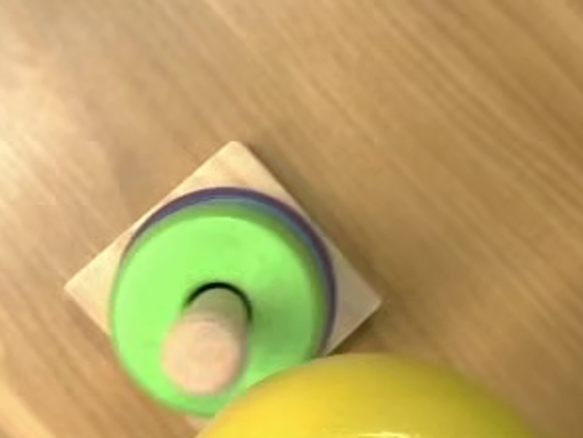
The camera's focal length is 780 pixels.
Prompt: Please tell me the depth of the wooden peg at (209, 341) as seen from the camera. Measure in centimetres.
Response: about 15.2 cm

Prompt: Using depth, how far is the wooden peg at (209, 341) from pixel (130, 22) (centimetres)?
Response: about 19.2 cm

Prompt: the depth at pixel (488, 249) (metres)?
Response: about 0.316 m

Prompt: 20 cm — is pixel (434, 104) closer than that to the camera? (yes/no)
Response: no

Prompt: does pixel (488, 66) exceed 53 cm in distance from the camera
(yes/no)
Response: no

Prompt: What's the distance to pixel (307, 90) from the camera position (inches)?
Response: about 12.3 in

